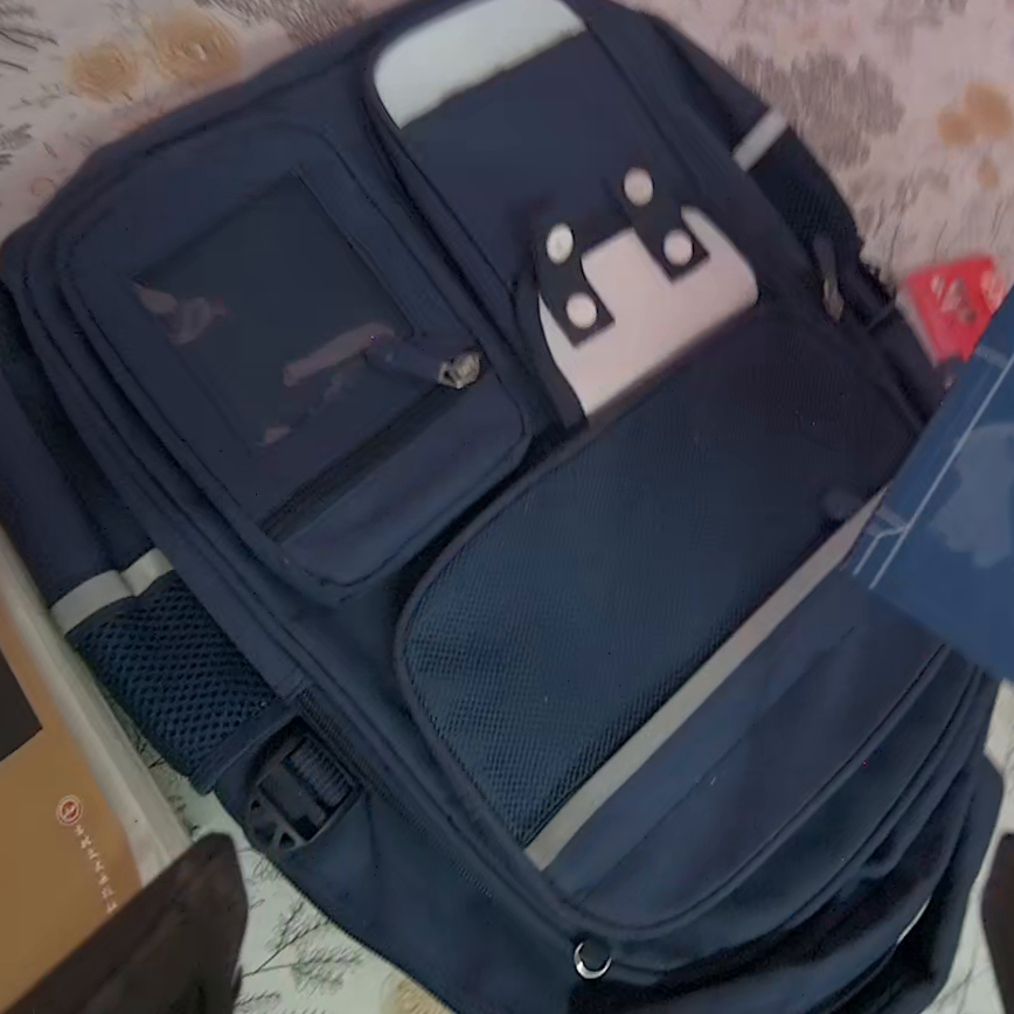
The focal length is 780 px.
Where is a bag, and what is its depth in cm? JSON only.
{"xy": [446, 400], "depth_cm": 31.2}
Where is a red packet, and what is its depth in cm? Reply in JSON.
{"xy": [952, 292], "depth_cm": 48.6}
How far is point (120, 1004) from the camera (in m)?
0.071
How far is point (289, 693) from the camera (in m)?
0.269
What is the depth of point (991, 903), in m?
0.093
